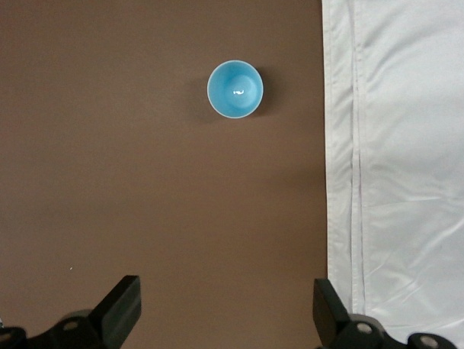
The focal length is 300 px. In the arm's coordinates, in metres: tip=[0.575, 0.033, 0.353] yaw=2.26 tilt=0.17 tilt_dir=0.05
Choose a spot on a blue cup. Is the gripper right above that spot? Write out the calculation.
Blue cup: pixel (234, 88)
Where the gripper would land: (261, 170)
Error right in the picture ~ -0.041 m
Error up in the picture ~ 0.135 m
Picture right, in the arm's axes = (cos(yaw), sin(yaw)) = (cos(2.26), sin(2.26)) = (-0.636, 0.772)
Picture up, in the arm's axes = (-sin(yaw), cos(yaw)) = (-0.772, -0.636)
Move = error right * picture right + error up * picture up = -0.041 * (-0.636, 0.772) + 0.135 * (-0.772, -0.636) = (-0.078, -0.118) m
Target = tip + move = (0.575, 0.033) + (-0.078, -0.118) = (0.497, -0.085) m
Length of the move = sqrt((-0.078)**2 + (-0.118)**2) = 0.141 m
Lined up (within 0.02 m)? 0.141 >= 0.02, so no
